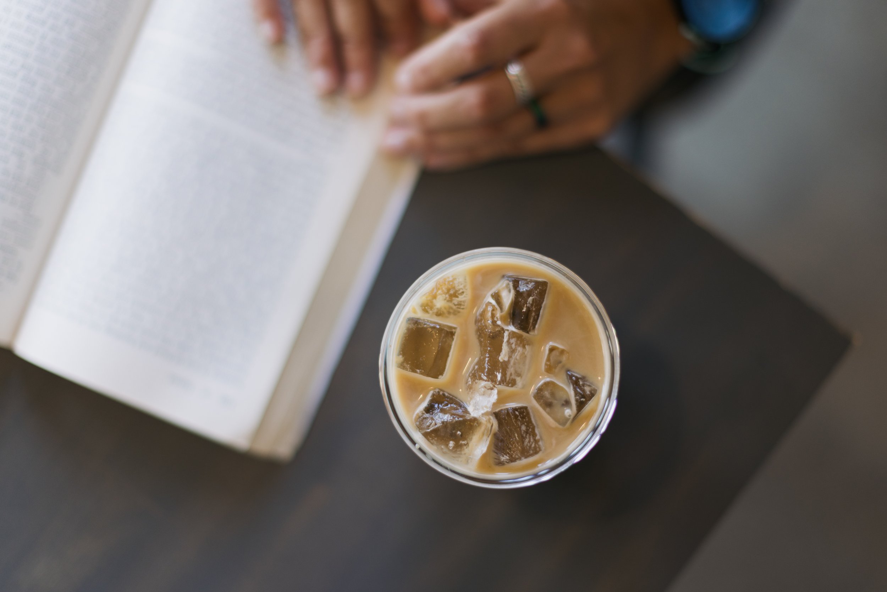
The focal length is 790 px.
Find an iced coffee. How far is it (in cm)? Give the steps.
Position in the image: (499, 367)
Opposite edges: (419, 279), (581, 455)
Size in pixels = sqrt((581 - 419)^2 + (455 - 279)^2) = 239 px
Physical size ≈ 8.0 cm
Distance from the camera = focal length * physical size / size in pixels = 790 * 8.0 / 239 = 26.4 cm
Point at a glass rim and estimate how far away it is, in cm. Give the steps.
Position in the image: (577, 447)
Opposite edges: (407, 289), (591, 447)
Size in pixels = sqrt((591 - 407)^2 + (447 - 289)^2) = 243 px
Physical size ≈ 8.3 cm
Distance from the camera = focal length * physical size / size in pixels = 790 * 8.3 / 243 = 27.0 cm
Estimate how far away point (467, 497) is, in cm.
30.2
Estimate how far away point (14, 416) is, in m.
0.301
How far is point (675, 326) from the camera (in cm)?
30.4
